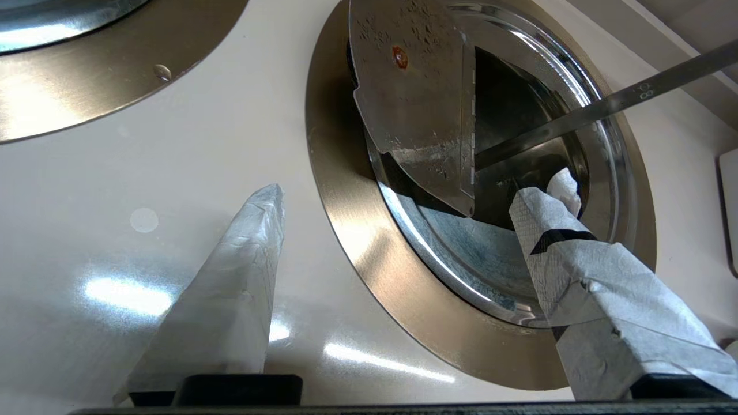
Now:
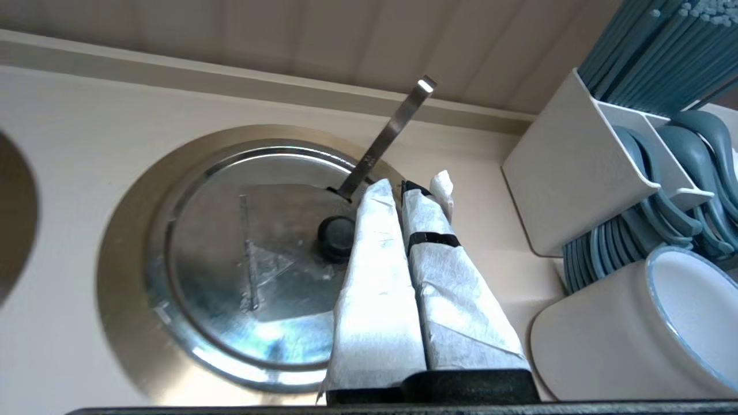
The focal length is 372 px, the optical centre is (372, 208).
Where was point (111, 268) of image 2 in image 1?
[327, 84]
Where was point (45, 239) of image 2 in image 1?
[258, 11]
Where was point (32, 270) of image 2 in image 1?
[239, 43]
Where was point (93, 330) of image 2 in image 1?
[293, 153]
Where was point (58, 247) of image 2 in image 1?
[270, 29]
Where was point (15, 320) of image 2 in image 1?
[214, 99]
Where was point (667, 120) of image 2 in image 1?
out of view
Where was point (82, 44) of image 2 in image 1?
out of view
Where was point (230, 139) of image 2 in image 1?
out of view
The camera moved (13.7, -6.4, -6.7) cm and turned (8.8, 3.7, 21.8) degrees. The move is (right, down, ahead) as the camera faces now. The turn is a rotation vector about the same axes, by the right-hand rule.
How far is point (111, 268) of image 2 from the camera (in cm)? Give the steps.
Match in image 1: (327, 84)
Lens distortion: small
Corrected for the turn = (327, 84) rotated by (-8.8, -3.7, -21.8) degrees = (273, 171)
Disparity in x = 273 - 111 = 162 px
Pixels from centre = 273 - 372 = -99 px
Depth = (focal length * move right - pixels from centre * move ahead) / disparity = (372 * 13.7 - (-99) * (-6.7)) / 162 = (5096.4 - 663.3) / 162 = 4433.1 / 162 = 27.4 cm
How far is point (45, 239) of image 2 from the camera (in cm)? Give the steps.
Match in image 1: (258, 11)
Lens distortion: small
Corrected for the turn = (258, 11) rotated by (-8.8, -3.7, -21.8) degrees = (186, 131)
Disparity in x = 186 - 45 = 141 px
Pixels from centre = 186 - 372 = -186 px
Depth = (focal length * move right - pixels from centre * move ahead) / disparity = (372 * 13.7 - (-186) * (-6.7)) / 141 = (5096.4 - 1246.2) / 141 = 3850.2 / 141 = 27.3 cm
